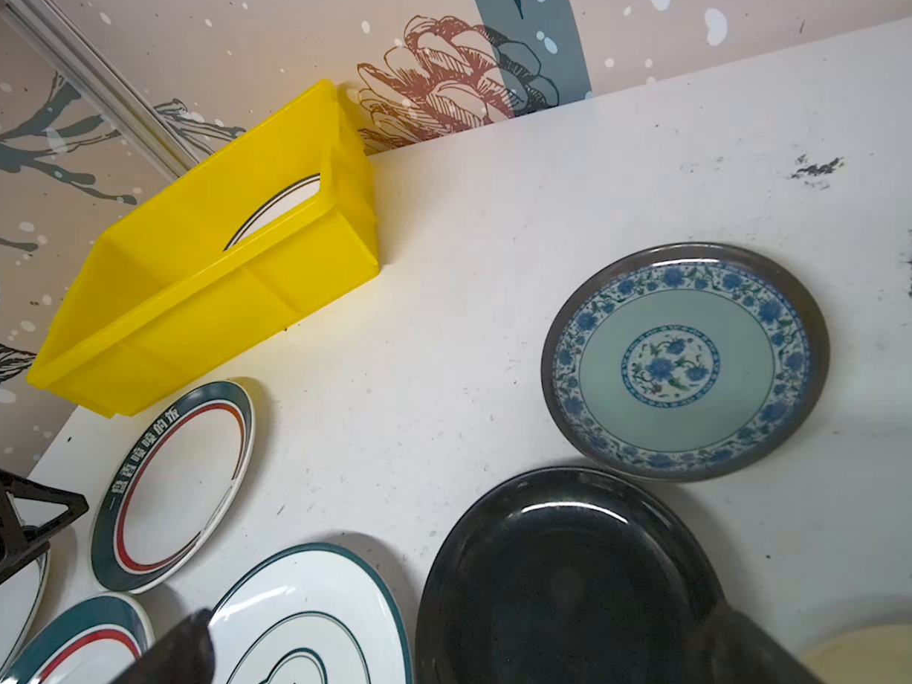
Operator: How far should you strafe to line up with the glossy black round plate at (x=566, y=630)? Answer in a sentence.
Robot: The lateral offset of the glossy black round plate at (x=566, y=630) from the gripper fingertips is 0.048 m right.
Operator: how far till the fingertips are even with the glossy black round plate at (x=566, y=630)
Answer in a sentence.
Robot: The gripper's remaining advance to be level with the glossy black round plate at (x=566, y=630) is 0.101 m.
